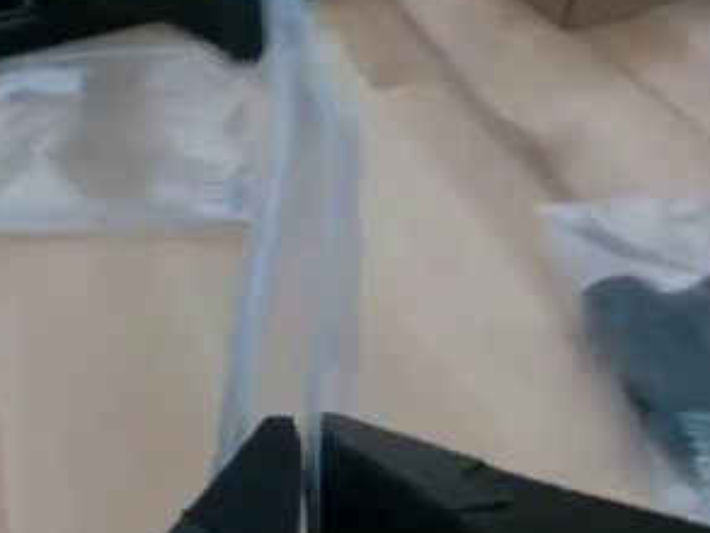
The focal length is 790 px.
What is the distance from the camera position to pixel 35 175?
1.251 feet

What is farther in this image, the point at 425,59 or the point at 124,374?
the point at 425,59

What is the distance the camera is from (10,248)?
13.67 inches

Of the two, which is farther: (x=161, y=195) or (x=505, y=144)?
(x=505, y=144)

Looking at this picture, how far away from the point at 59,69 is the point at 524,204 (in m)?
0.272

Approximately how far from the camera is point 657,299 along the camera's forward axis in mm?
319

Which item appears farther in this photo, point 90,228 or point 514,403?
point 90,228

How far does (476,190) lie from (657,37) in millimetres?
170

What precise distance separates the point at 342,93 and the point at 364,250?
0.397ft

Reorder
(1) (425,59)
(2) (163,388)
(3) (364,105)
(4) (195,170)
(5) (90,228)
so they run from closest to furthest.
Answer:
(2) (163,388) → (5) (90,228) → (4) (195,170) → (3) (364,105) → (1) (425,59)

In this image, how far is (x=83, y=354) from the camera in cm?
30.8

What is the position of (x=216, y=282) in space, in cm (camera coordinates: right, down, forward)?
(-6.1, 0.7, 33.8)

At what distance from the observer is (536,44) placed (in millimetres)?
470

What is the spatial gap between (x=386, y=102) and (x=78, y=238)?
0.587 feet

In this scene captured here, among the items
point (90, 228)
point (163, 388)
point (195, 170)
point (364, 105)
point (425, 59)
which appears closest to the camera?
point (163, 388)

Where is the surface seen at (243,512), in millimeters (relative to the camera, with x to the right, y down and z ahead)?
(-11, 24, 73)

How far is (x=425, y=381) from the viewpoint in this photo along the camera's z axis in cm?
30.7

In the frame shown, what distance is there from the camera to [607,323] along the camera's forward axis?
0.313m

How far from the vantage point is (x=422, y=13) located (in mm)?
494

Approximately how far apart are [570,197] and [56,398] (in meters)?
0.246

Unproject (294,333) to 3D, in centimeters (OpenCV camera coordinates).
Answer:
(-2.6, 2.7, 31.6)

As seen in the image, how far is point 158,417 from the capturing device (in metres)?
0.289

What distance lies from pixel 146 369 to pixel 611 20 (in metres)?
0.344
